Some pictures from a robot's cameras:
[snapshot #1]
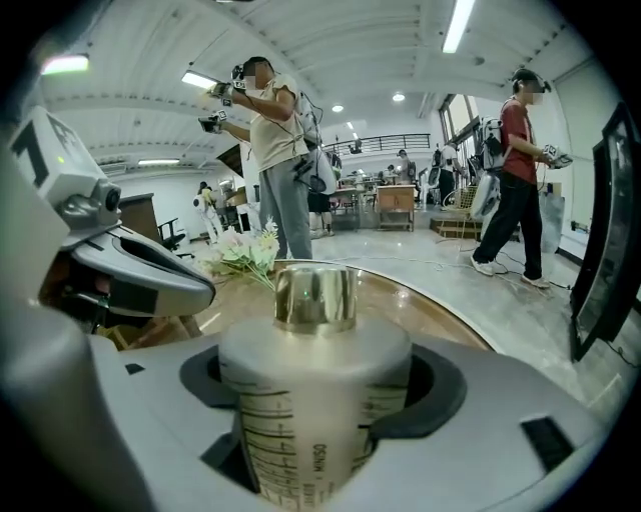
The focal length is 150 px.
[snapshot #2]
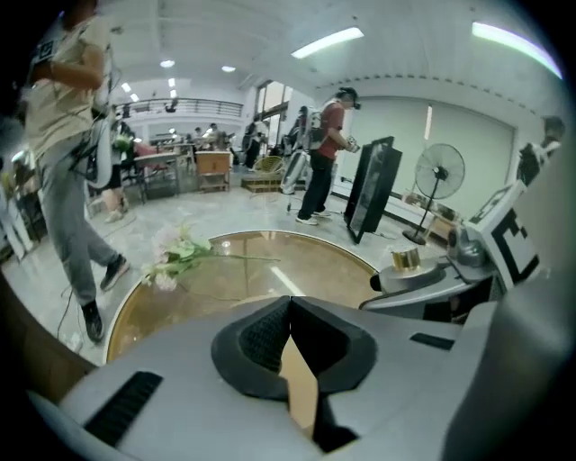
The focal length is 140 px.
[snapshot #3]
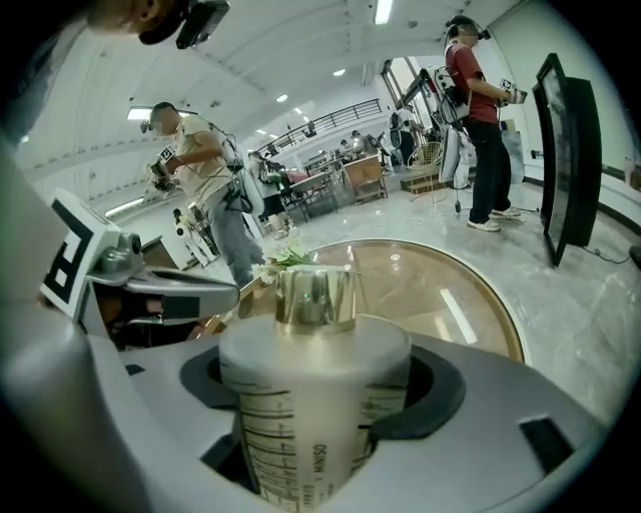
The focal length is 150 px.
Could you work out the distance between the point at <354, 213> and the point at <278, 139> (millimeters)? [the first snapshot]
2216 millimetres
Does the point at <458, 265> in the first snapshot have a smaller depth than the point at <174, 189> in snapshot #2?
yep
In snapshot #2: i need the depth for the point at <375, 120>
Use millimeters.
2229 millimetres
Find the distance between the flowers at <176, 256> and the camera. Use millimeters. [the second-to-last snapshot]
216 millimetres
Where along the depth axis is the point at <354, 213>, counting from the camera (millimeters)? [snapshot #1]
2804 millimetres
